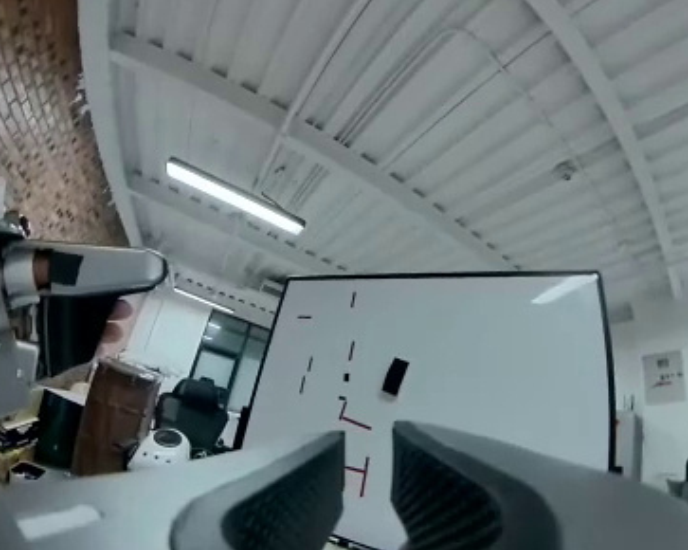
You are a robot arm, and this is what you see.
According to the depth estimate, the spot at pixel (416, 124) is 5.7 ft from the camera.
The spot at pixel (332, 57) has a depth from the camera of 4.8 ft.
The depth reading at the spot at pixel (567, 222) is 6.8 ft.
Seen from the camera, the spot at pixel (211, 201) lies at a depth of 10.1 ft.
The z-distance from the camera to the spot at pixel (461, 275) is 3.0 ft.
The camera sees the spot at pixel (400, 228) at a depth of 9.2 ft.
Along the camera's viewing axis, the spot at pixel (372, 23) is 4.1 ft out.
